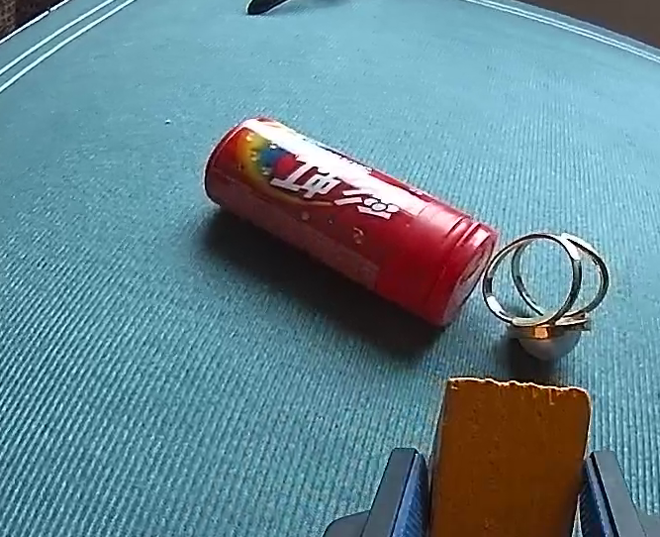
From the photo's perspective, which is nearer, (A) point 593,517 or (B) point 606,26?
(A) point 593,517

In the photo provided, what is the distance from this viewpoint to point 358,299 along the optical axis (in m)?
0.18

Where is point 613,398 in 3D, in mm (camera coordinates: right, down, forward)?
(82, 38, 161)

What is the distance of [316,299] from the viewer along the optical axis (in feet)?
0.59

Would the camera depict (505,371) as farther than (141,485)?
Yes

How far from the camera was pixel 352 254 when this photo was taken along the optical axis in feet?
0.56

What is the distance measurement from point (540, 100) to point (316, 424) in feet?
0.76

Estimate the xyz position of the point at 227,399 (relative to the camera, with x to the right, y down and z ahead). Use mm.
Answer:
(-27, 32, 152)

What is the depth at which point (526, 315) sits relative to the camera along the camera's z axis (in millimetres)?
184

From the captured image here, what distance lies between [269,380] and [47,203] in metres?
0.11

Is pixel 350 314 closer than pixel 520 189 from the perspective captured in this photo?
Yes

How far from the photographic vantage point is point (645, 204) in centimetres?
24.2

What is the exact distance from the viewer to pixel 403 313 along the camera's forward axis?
0.18m

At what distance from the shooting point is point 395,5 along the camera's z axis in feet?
1.27

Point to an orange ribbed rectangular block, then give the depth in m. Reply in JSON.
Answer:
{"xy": [504, 508], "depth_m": 0.105}

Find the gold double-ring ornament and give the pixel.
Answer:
[545,295]

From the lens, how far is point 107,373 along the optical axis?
6.09 inches

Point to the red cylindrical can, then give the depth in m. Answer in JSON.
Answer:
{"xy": [350, 221], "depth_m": 0.170}

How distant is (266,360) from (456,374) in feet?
0.17

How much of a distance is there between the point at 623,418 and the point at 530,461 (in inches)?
2.75
